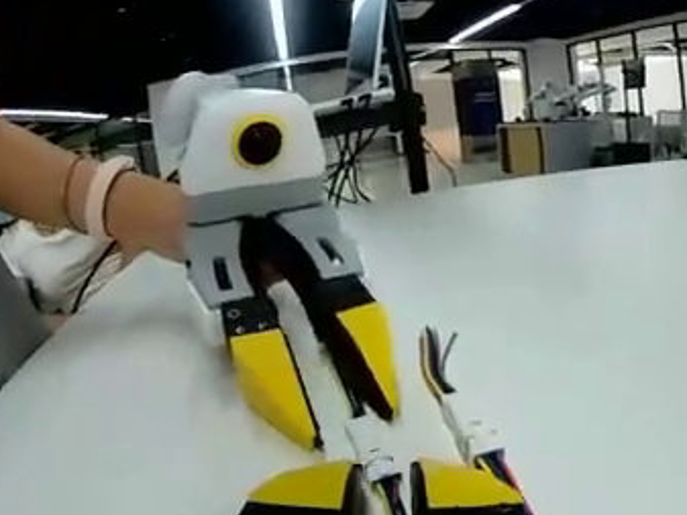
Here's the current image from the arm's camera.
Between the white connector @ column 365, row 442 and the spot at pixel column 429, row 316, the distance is 112 mm.
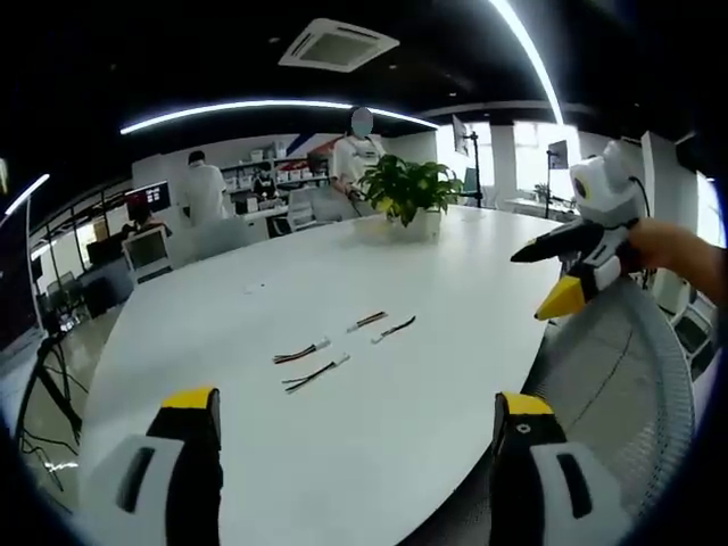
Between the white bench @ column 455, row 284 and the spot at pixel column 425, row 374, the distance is 287 mm.
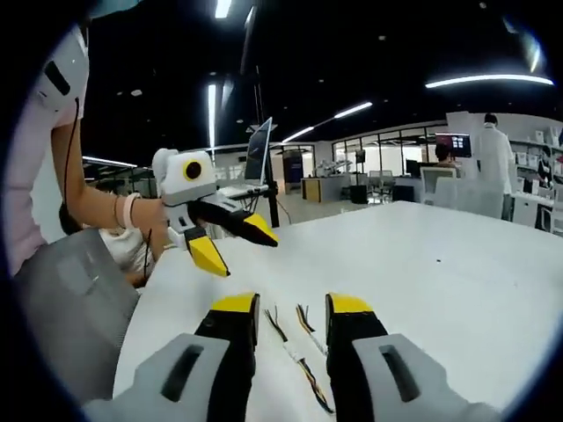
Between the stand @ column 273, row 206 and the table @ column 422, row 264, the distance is 649 mm.
